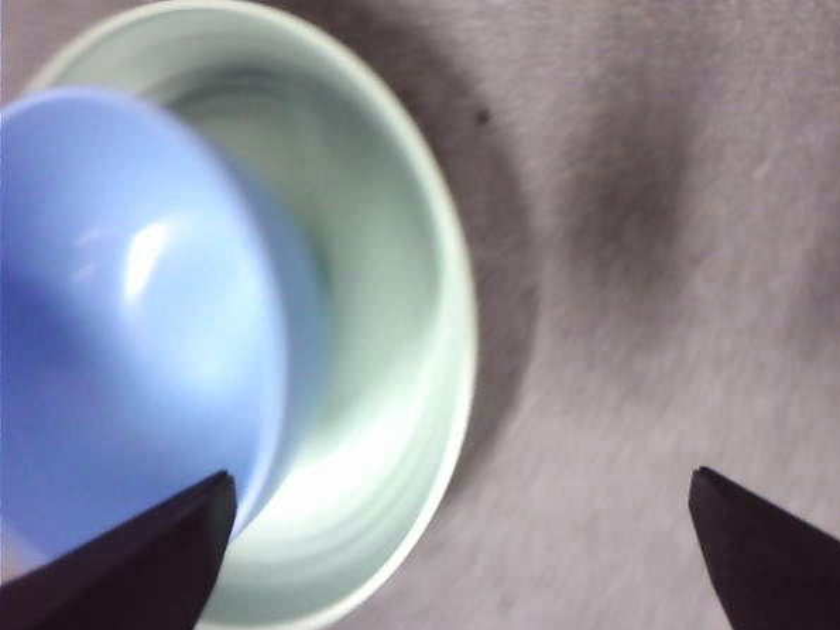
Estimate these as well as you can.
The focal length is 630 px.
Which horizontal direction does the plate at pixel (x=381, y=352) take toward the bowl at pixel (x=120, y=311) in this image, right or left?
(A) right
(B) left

(B) left

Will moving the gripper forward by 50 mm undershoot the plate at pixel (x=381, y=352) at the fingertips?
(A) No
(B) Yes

(B) Yes

